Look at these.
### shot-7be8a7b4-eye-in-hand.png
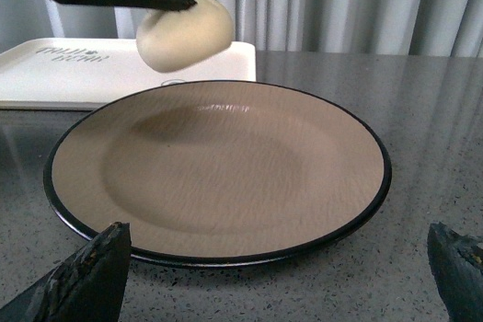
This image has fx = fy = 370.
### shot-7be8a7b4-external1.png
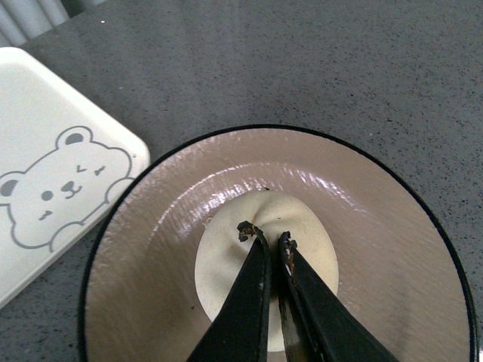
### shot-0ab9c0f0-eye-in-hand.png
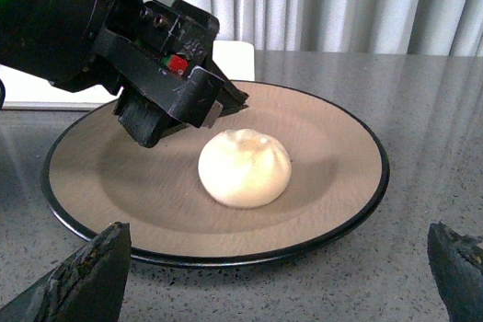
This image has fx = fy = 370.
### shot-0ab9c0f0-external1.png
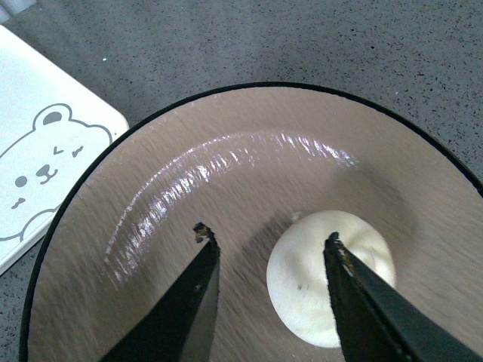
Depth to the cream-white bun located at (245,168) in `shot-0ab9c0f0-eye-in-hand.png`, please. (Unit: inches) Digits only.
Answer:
8.3
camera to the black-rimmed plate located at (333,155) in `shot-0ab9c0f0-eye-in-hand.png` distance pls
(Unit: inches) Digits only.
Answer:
10.3
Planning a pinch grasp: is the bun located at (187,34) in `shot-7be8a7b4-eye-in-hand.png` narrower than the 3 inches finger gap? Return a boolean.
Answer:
True
